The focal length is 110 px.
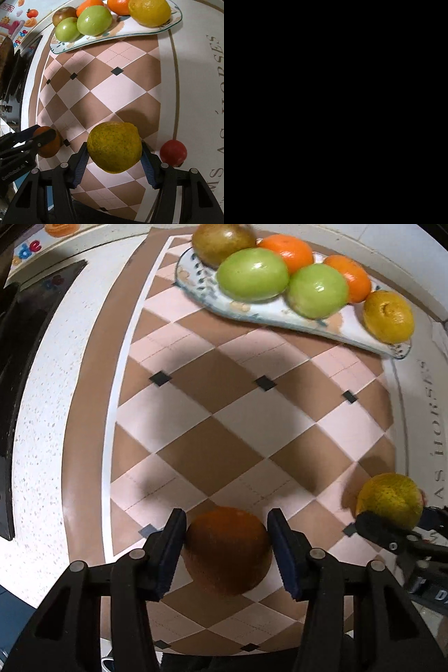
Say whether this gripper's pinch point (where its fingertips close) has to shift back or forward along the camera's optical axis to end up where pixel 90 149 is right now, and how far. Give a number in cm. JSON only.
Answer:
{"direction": "back", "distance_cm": 3.6}

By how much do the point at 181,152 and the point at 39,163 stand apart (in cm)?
31.1

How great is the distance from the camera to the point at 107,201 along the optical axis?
0.135m

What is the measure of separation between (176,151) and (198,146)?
4.3 cm

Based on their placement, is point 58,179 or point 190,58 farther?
point 190,58

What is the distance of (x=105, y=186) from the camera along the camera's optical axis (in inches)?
5.45

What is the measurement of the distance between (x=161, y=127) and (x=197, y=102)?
0.193 feet

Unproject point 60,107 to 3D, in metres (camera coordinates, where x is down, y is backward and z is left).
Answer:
(-0.009, -0.182, 0.095)

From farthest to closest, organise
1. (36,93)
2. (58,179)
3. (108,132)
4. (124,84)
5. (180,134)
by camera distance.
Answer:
(36,93) → (124,84) → (180,134) → (108,132) → (58,179)

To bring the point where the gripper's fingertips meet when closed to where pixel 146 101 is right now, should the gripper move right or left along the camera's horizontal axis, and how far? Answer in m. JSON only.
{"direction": "right", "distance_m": 0.039}

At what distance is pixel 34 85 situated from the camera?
237 millimetres

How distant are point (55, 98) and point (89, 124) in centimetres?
9.7

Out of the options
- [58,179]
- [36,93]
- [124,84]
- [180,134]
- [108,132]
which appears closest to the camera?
[58,179]

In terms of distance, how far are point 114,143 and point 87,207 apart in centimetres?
19.0

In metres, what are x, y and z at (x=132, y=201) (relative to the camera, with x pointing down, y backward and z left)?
(0.139, -0.120, -0.032)

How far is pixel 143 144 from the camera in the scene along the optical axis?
103mm

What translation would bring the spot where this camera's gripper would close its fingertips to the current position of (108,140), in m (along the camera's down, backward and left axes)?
(-0.020, 0.043, 0.007)

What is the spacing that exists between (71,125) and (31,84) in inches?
8.84

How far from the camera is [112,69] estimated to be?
147mm

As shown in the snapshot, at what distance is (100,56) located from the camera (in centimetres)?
15.7

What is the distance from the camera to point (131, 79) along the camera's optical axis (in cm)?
13.6

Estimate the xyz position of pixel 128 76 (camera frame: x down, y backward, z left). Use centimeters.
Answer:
(-4.8, -13.8, -2.1)

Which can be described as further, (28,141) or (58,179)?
(28,141)

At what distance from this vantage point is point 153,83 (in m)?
0.125

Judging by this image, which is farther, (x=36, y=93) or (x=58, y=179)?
(x=36, y=93)

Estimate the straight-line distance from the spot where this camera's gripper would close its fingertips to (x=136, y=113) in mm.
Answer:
49

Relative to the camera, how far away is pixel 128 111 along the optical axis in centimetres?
13.5
